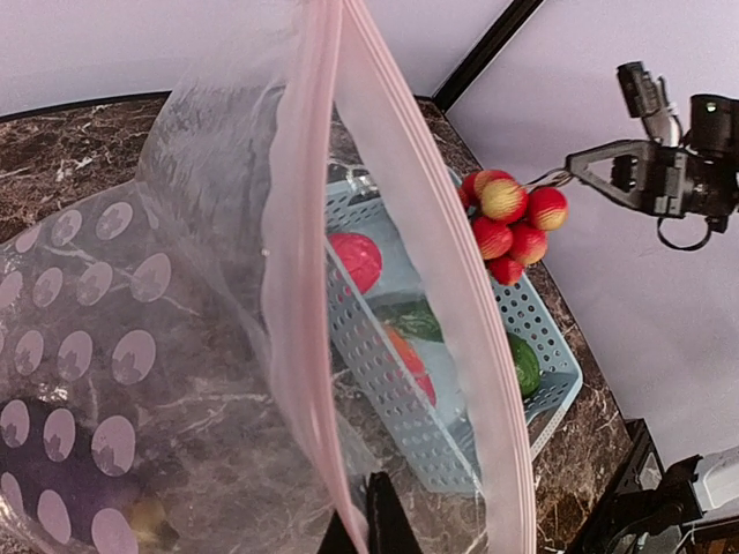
From where the picture was taken, the spot at (263, 492) is about 261 millimetres away.
The estimated depth of the spot at (121, 60) from the camera is 349 millimetres.
Between the spot at (610, 241) and the spot at (389, 372), the one more in the foreground is the spot at (389, 372).
The spot at (149, 234) appears at a camera distance of 323 millimetres.
From the viewpoint of this photo, the spot at (524, 290) is 409 millimetres away.
The estimated depth of the spot at (116, 147) from the camera is 342 millimetres.
